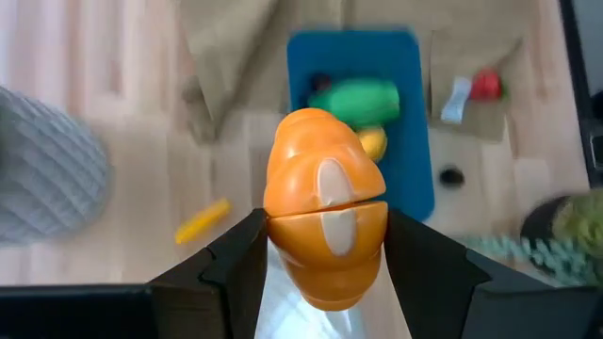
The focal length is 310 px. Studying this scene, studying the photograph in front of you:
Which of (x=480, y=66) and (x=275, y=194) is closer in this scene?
(x=275, y=194)

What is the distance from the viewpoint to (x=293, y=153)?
10.8 cm

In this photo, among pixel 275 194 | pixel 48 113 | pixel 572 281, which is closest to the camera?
pixel 275 194

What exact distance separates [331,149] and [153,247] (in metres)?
0.281

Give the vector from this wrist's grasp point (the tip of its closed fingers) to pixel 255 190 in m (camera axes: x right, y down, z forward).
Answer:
(-0.062, 0.001, 0.222)

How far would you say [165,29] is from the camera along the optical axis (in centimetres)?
34.1

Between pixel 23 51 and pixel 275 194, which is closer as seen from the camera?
pixel 275 194

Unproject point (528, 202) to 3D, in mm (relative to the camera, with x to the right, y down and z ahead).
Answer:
(265, 36, 357)

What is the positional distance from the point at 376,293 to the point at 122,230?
0.903ft

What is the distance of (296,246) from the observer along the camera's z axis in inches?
3.79

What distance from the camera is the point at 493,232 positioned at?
13.74 inches

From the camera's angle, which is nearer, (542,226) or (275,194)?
(275,194)

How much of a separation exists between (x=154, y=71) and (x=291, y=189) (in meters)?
0.309

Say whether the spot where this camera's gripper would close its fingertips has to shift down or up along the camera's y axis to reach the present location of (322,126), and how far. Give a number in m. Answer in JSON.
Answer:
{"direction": "up", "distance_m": 0.036}

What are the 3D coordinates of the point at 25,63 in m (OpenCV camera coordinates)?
(-0.297, -0.116, 0.323)

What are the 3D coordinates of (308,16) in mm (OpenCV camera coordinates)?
(6, -180, 351)

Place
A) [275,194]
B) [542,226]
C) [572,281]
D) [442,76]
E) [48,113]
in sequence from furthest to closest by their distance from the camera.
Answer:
[442,76]
[542,226]
[572,281]
[48,113]
[275,194]

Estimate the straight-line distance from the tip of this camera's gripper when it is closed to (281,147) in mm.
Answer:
34

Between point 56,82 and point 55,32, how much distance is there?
0.057m

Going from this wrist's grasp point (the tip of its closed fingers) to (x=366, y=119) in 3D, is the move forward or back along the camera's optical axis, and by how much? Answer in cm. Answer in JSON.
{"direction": "forward", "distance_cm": 19.8}

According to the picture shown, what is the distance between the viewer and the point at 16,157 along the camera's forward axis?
0.651 ft

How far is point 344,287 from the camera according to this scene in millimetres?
99

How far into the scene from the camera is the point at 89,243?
1.012 ft

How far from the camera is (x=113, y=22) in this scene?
33.7 centimetres

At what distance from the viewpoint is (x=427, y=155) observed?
278 mm

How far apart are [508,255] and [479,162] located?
10.9cm

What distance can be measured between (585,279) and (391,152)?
20.8cm
